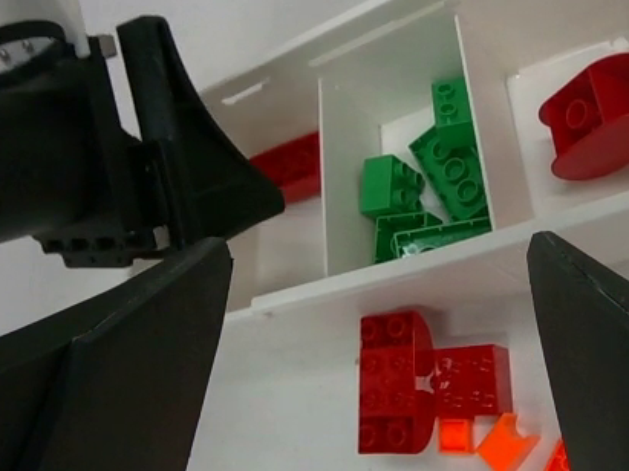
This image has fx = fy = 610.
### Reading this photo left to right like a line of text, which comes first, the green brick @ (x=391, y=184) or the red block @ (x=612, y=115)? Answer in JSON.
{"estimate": "the green brick"}

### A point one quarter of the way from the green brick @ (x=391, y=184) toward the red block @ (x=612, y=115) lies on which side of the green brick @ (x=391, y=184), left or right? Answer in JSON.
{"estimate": "right"}

